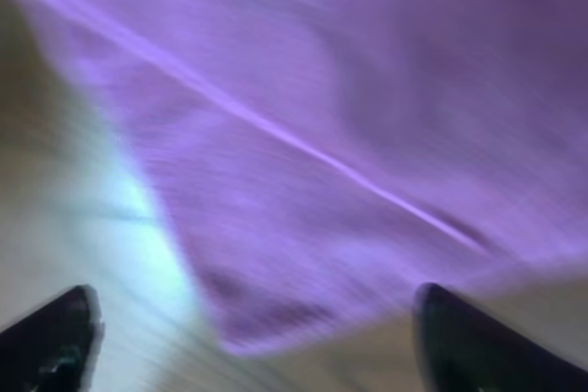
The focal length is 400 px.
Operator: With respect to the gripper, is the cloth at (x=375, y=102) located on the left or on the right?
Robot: right
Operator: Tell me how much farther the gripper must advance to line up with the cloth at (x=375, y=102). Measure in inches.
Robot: 4.6
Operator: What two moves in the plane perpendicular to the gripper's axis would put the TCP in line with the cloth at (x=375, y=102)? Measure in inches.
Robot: right 2.3 and up 0.8
